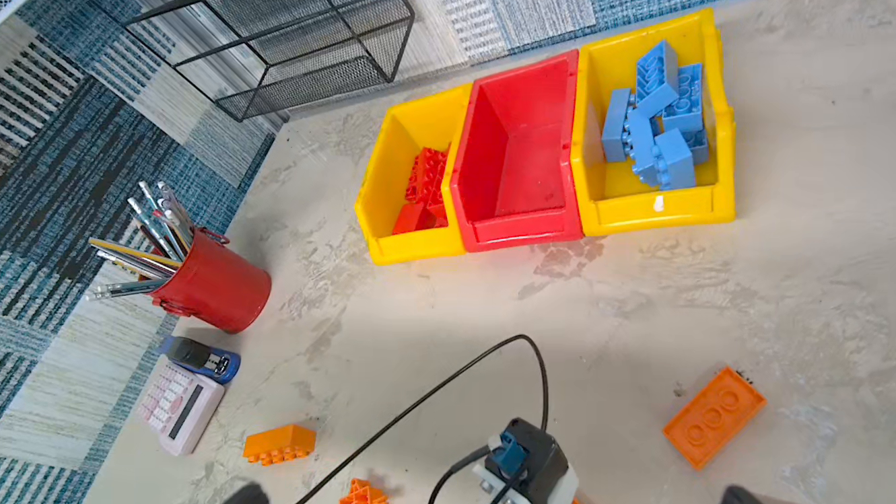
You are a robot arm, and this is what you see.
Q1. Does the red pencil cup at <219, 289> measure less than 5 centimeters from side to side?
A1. no

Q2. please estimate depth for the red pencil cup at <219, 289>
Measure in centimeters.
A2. 56.8

